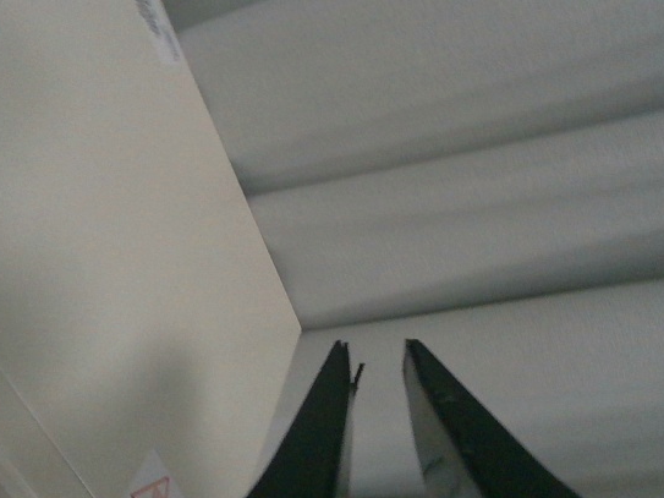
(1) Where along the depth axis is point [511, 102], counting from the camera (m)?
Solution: 0.249 m.
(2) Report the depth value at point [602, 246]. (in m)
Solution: 0.282 m.
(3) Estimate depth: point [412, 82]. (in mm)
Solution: 244 mm.
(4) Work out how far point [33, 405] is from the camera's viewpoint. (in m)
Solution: 0.124 m.
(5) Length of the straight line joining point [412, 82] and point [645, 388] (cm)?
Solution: 21.8 cm.
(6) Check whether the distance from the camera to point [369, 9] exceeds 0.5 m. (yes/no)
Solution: No.
